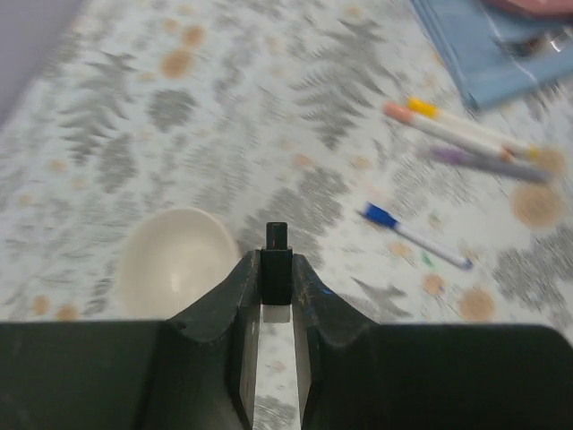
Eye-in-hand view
### From the camera's point of view, is the point at column 146, row 188 or the point at column 161, row 265 farther away?
The point at column 146, row 188.

### Is the point at column 191, row 382 nearer the camera than the point at column 513, row 319 is? Answer yes or no.
Yes.

### What distance separates the point at column 295, row 189 from the camera? (Unit: centimetres) Roughly is fine.
36 centimetres.

### Now find how far the point at column 513, row 319 is from the point at column 295, row 189. (Unit: centimetres) Roughly is fine.
23 centimetres.

